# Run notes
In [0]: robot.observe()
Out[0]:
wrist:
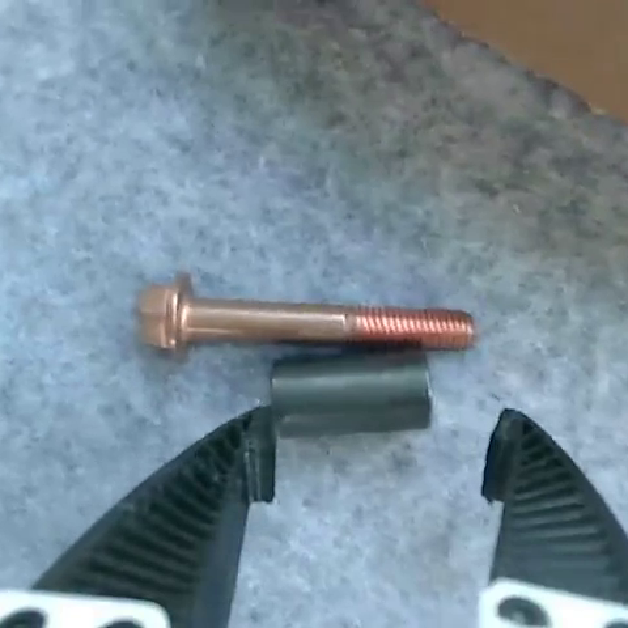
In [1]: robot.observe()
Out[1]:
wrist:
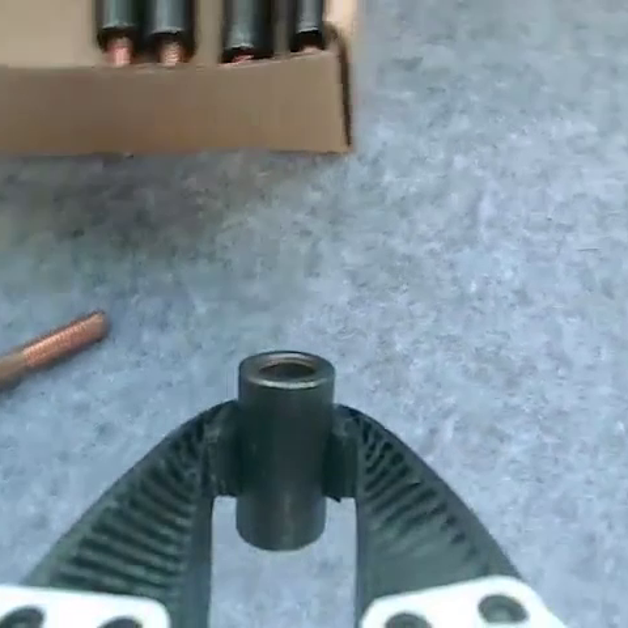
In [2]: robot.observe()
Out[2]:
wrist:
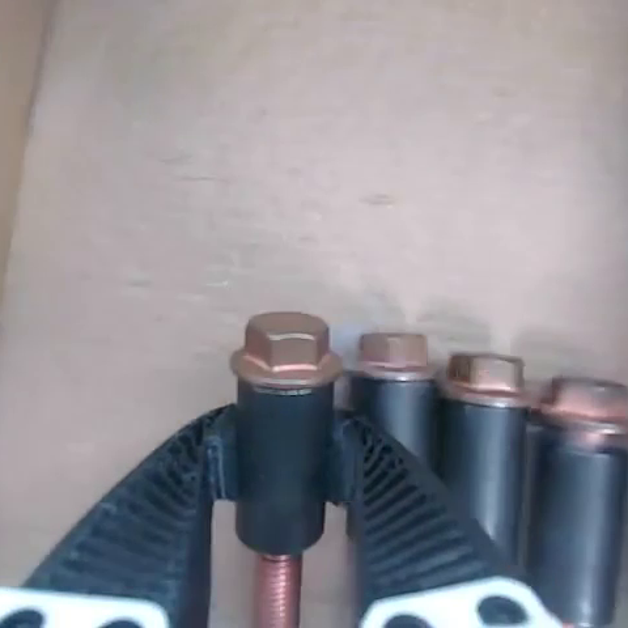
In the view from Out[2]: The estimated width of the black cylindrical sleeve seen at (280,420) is 17 millimeters.
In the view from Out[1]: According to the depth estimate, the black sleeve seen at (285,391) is 112 millimeters from the camera.
